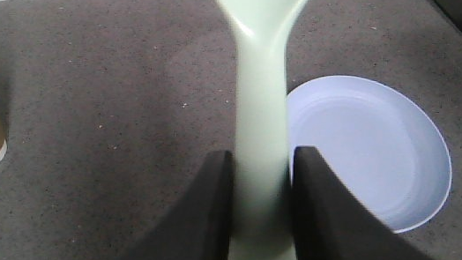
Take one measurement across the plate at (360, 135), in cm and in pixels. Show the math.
Actual span ≈ 21.9 cm
Opposite edges: (295, 88), (446, 198)
Apparent span = √((446 - 295)² + (198 - 88)²) = 187 px
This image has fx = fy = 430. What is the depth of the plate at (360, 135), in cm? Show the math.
Distance = focal length · actual span / apparent span = 430 · 21.9 / 187 = 50.4 cm
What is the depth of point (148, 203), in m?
0.480
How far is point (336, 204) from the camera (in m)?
0.086
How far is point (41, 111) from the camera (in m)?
0.545
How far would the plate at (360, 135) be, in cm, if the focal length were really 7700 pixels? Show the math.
Distance = focal length · actual span / apparent span = 7700 · 21.9 / 187 = 901.8 cm
